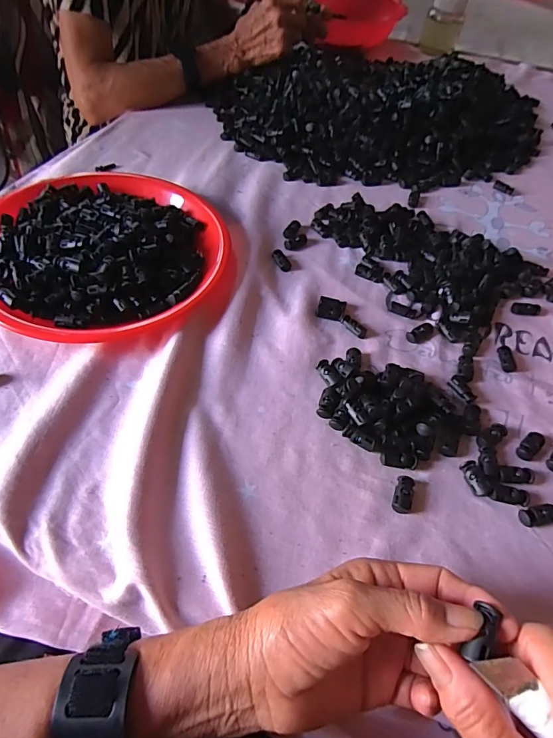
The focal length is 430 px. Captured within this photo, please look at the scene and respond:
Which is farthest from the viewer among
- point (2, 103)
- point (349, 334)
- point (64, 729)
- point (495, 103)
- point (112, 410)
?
point (2, 103)

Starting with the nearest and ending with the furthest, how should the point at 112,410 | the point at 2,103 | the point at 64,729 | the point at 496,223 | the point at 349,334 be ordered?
the point at 64,729 < the point at 112,410 < the point at 349,334 < the point at 496,223 < the point at 2,103

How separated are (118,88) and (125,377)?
0.488m

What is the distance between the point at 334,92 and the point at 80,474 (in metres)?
0.590

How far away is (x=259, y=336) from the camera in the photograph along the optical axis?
1.338 ft

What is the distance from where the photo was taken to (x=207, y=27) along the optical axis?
84.3 cm

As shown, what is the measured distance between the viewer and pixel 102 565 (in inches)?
10.74

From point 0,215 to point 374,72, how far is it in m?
0.643

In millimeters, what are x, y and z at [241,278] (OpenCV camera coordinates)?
(-36, -92, 438)

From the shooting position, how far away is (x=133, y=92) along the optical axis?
0.622 metres

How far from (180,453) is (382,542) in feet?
0.538

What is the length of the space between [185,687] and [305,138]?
615mm

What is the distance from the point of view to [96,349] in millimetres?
371

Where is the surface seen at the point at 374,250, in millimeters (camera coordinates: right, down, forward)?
(111, -134, 496)

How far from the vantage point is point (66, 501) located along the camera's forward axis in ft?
0.970

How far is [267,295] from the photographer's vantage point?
1.433ft

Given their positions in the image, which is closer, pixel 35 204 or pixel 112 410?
pixel 112 410

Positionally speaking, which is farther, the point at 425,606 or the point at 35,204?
the point at 35,204

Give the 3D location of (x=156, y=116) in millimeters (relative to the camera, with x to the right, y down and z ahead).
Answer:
(-180, -373, 632)

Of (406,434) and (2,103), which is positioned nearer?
(406,434)

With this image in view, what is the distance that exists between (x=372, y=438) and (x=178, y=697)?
217mm

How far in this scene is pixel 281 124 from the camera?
0.591 metres

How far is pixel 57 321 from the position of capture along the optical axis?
36.9 cm
